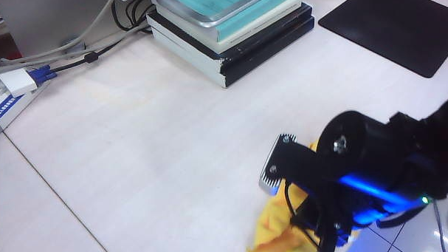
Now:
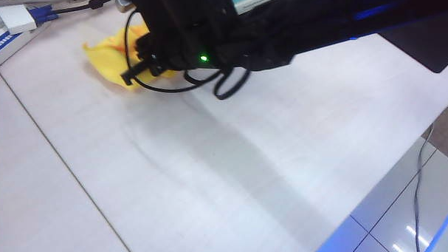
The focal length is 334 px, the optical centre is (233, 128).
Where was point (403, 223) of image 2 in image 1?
[428, 229]
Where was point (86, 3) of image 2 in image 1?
[82, 58]
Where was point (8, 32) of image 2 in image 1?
[11, 96]
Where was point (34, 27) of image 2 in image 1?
[35, 88]
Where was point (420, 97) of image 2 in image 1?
[415, 103]
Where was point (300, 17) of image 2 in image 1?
moved
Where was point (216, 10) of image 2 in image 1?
moved
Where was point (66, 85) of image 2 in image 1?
[70, 138]
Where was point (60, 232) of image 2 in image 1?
out of view
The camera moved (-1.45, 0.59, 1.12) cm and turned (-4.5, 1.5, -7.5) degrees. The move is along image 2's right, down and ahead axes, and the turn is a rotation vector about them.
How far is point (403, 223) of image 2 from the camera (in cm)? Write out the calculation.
Match in image 1: (428, 229)
Lens distortion: small
With the camera's turn undone = (428, 229) rotated by (4.5, -1.5, 7.5) degrees = (400, 223)
Disparity in x = 400 - 403 = -3 px, too small to triangulate
Depth ~ 132.8 cm
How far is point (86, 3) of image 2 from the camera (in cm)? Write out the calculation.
Match in image 1: (82, 58)
Lens distortion: small
With the camera's turn undone = (82, 58) rotated by (4.5, -1.5, 7.5) degrees = (80, 9)
Disparity in x = 80 - 86 = -6 px, too small to triangulate
Depth ~ 60.5 cm
